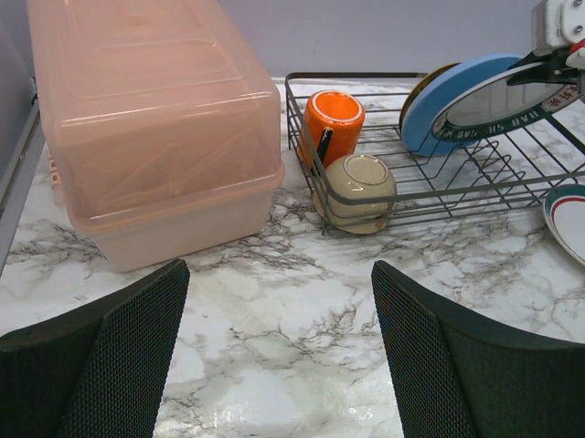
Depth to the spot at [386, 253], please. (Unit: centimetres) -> about 48.4 centimetres
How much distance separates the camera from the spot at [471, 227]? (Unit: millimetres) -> about 535 millimetres
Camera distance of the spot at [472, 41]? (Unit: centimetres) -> about 72.9 centimetres
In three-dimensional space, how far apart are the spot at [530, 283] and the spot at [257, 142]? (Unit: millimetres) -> about 419 millimetres
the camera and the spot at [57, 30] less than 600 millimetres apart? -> yes
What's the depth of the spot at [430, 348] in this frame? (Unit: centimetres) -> about 8.7 centimetres
